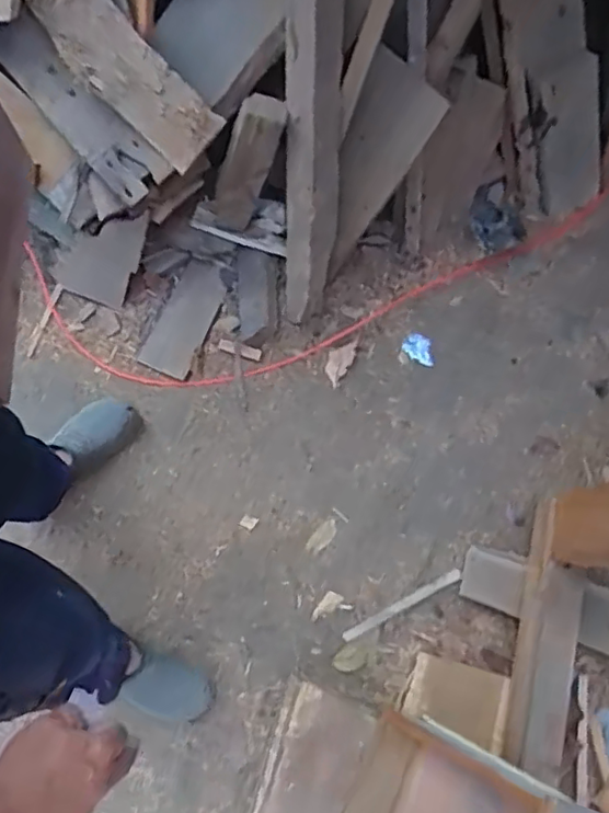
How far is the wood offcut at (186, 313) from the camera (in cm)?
133.0
